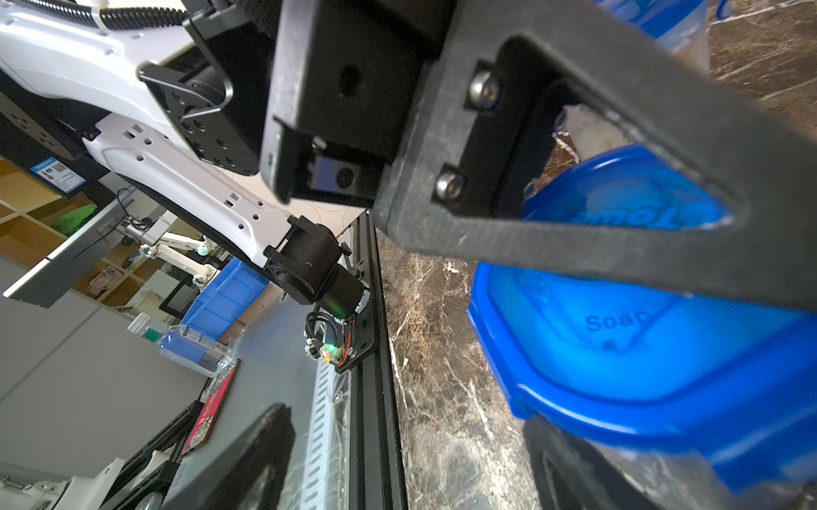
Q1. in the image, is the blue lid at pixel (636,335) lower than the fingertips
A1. No.

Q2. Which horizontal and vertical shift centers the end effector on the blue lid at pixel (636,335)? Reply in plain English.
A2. In the plane at right angles to the fingers, the tool must move to align with the blue lid at pixel (636,335) by 0.050 m right and 0.044 m up.

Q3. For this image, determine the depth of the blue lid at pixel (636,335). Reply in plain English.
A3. From the lens, the blue lid at pixel (636,335) is about 0.063 m away.

